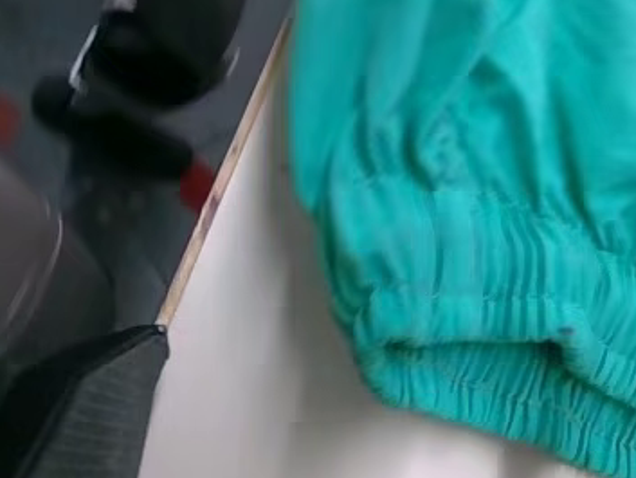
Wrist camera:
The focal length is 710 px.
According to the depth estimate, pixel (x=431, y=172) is 0.113 metres from the camera.
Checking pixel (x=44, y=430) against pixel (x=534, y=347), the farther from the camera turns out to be pixel (x=534, y=347).
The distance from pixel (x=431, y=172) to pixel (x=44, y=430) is 0.069 metres.
